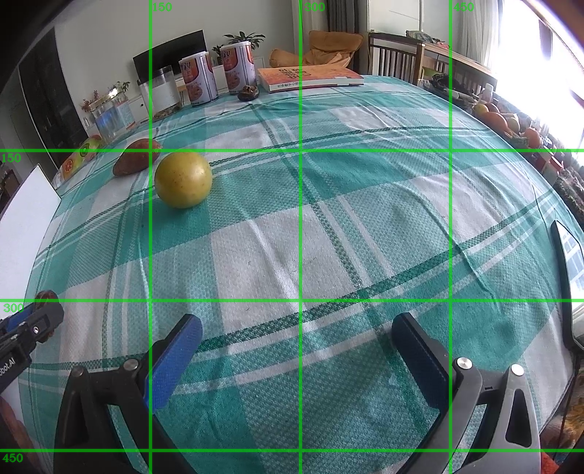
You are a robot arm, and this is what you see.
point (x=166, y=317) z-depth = 0.12 metres
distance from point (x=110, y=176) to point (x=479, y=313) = 0.45 metres
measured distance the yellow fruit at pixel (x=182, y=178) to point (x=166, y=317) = 0.10 metres
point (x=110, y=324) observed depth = 0.11 metres
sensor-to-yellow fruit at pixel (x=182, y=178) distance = 0.14 metres
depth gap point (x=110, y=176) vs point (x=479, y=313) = 0.14 metres
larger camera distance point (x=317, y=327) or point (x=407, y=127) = point (x=407, y=127)
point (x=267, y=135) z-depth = 0.23 metres
